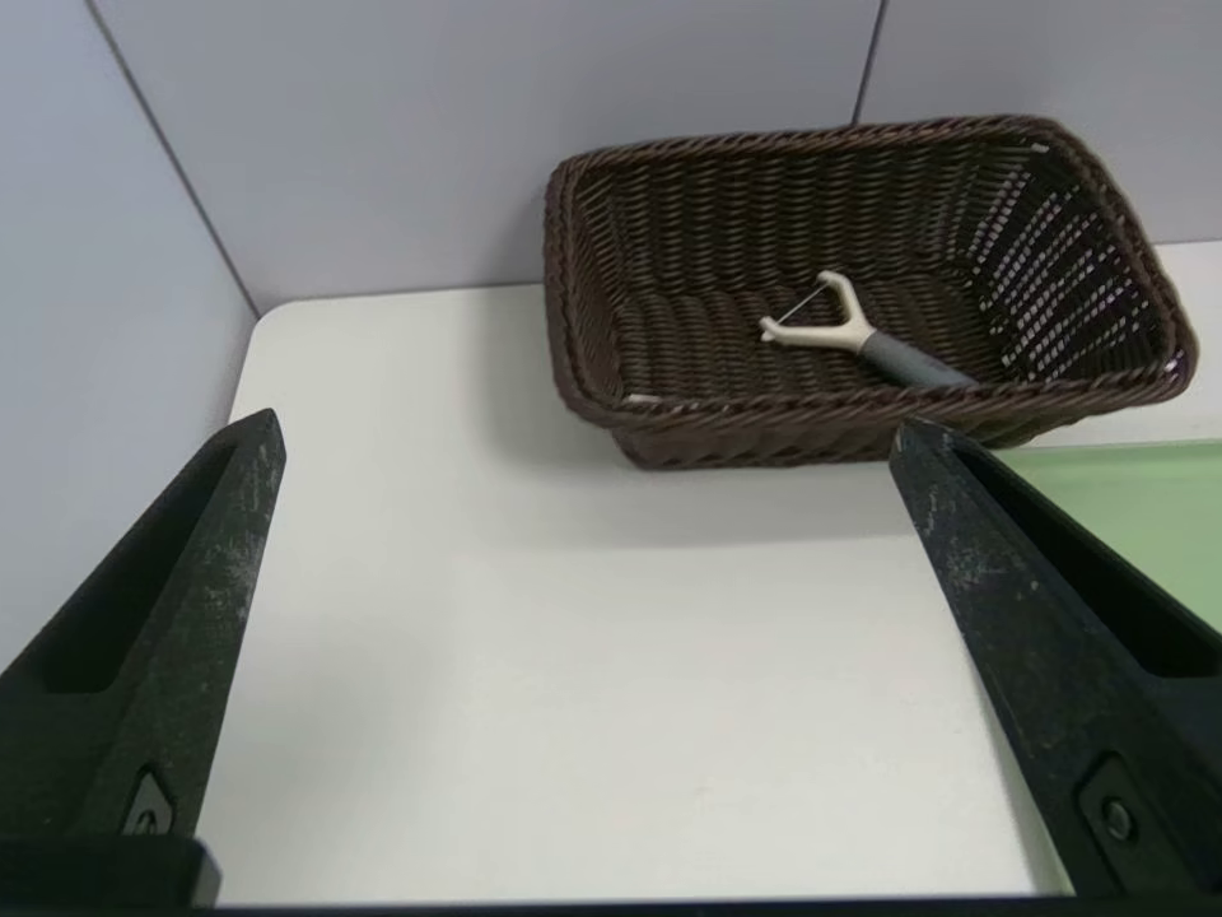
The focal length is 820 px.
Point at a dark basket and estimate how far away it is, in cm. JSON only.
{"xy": [964, 212], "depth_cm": 49.3}
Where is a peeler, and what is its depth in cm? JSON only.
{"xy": [884, 352], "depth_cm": 47.0}
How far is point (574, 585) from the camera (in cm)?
44.5
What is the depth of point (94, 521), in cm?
40.7
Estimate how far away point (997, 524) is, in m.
0.10
